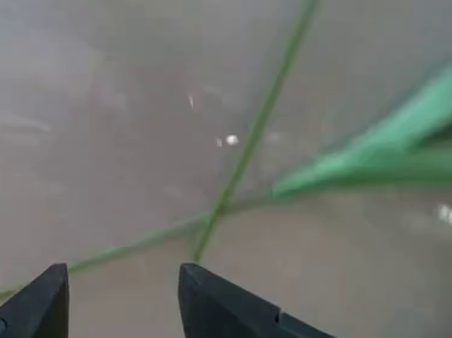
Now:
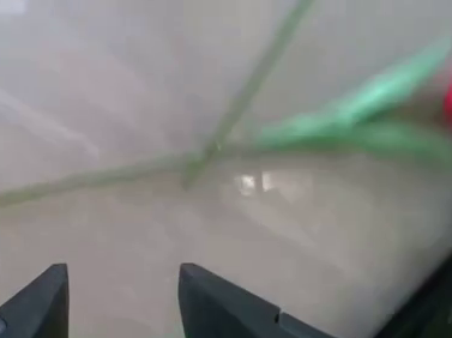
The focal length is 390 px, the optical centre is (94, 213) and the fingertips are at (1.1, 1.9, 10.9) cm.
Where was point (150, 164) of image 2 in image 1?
[145, 237]
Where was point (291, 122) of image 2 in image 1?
[308, 164]
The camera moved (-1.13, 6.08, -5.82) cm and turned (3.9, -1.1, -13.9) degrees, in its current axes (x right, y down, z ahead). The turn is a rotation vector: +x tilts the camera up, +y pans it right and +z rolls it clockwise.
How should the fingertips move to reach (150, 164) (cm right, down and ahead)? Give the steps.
Match in image 1: (145, 237)
Lens distortion: small
Without the rotation = (145, 237) rotated by (-3.9, 1.1, 13.9) degrees = (142, 276)
Parallax in y = 276 − 164 = 112 px
Pixels from centre = 276 − 213 = 63 px
Depth = (focal length × move down − pixels from centre × move ahead) / parallax = (390 × 6.08 − 63 × (-5.82)) / 112 = (2371.2 − (-366.66)) / 112 = 2737.86 / 112 = 24.4 cm
Right of the camera = (x − centre x) × depth / focal length = (150 − 94) × 24.4 / 390 = 3.5 cm
Down from the camera = (y − centre y) × depth / focal length = (164 − 213) × 24.4 / 390 = -3.1 cm
From the fingertips = (right, down, depth) − fingertips = (3.5, -3.1, 24.4) − (1.1, 1.9, 10.9) = (2.4, -5.0, 13.5) cm
Between the fingers? no
